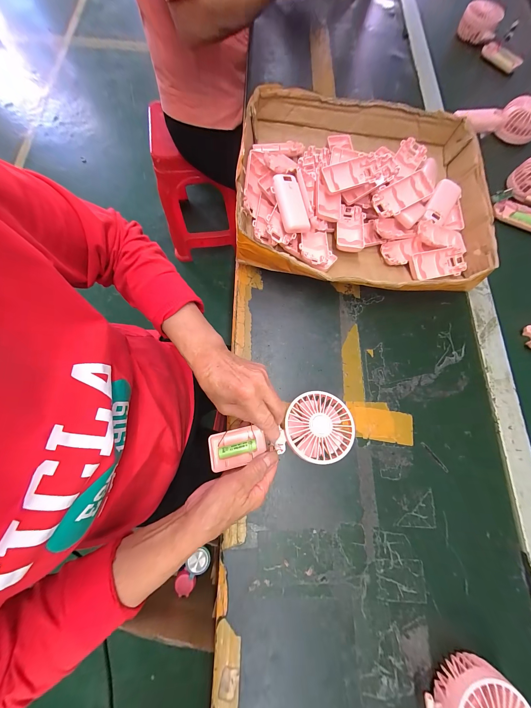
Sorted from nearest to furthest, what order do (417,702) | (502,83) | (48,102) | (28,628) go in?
1. (28,628)
2. (417,702)
3. (502,83)
4. (48,102)

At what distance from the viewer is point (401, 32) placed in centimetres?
54.5

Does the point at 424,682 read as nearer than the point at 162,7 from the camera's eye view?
Yes

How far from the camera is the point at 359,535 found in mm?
309

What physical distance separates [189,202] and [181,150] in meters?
0.38

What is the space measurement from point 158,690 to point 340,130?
167.3 centimetres

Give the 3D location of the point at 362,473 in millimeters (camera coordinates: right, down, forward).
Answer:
(135, 166, 328)

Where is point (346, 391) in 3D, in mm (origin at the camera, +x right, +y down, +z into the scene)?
(122, 57, 356)

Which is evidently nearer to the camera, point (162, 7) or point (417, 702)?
point (417, 702)

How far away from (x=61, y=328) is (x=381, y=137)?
61.4 centimetres

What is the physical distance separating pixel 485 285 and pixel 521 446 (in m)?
0.26

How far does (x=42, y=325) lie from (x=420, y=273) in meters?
0.48

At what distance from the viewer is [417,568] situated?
303 mm

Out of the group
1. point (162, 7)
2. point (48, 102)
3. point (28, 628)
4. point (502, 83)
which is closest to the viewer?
point (28, 628)

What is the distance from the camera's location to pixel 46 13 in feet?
4.53

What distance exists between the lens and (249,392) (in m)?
0.25

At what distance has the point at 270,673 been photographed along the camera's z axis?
27.0 cm

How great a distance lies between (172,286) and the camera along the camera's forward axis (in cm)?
29.8

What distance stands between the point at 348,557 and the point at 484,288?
0.47 metres

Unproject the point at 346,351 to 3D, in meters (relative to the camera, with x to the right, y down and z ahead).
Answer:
(0.127, -0.004, 0.373)

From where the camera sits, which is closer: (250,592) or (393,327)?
(250,592)

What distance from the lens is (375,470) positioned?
331 mm

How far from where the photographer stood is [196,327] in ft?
0.94
